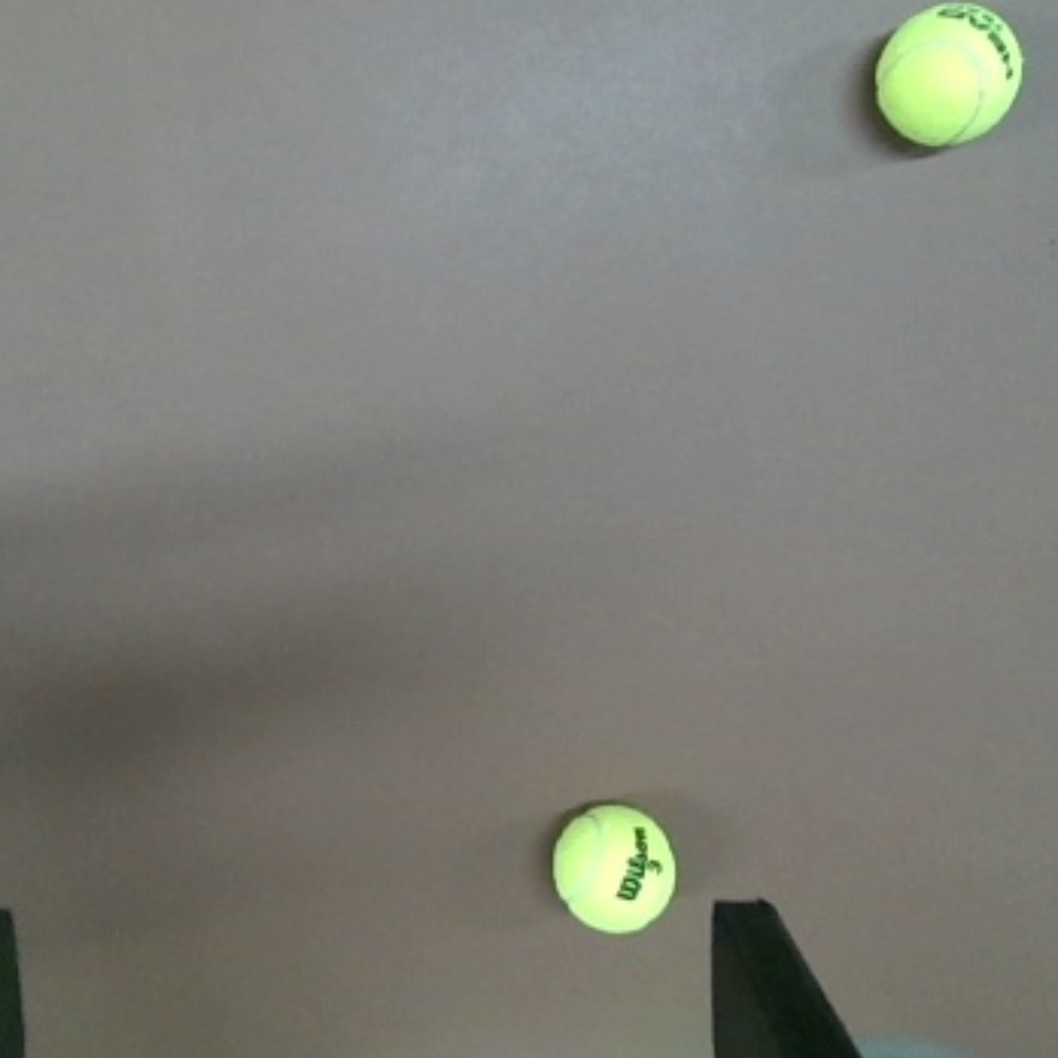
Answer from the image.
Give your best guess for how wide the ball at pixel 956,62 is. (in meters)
Around 0.066 m
